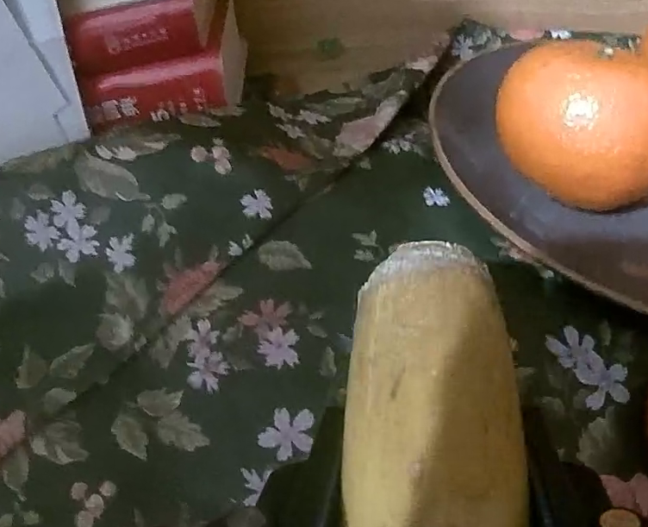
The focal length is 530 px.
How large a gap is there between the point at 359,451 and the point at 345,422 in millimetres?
10

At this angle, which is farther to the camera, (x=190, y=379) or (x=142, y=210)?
(x=142, y=210)

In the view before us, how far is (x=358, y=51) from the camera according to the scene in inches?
12.03

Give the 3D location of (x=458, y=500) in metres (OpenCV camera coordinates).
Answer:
(0.020, 0.037, 0.074)

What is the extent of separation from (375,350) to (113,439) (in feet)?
0.279

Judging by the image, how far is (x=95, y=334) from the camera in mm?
159

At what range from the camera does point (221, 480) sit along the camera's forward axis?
126mm

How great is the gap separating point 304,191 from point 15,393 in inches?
4.75

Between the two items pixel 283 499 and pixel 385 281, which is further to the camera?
pixel 385 281

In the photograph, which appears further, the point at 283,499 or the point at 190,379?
the point at 190,379

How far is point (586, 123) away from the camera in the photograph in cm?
14.3

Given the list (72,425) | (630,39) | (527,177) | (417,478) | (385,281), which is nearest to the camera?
(417,478)

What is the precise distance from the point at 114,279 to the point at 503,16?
271mm

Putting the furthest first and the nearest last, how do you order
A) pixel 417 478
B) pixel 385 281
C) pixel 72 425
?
1. pixel 72 425
2. pixel 385 281
3. pixel 417 478

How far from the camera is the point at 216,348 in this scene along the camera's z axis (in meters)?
0.155

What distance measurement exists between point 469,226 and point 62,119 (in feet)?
0.549

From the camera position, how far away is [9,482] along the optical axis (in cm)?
12.5

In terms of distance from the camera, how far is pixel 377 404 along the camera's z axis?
3.55 inches

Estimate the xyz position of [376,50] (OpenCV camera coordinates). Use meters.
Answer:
(0.028, -0.130, 0.306)

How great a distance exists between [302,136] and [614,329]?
143 millimetres

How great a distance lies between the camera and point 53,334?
159 mm

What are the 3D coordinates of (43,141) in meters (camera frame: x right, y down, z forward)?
(-0.118, -0.050, 0.194)

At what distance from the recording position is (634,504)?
0.355ft
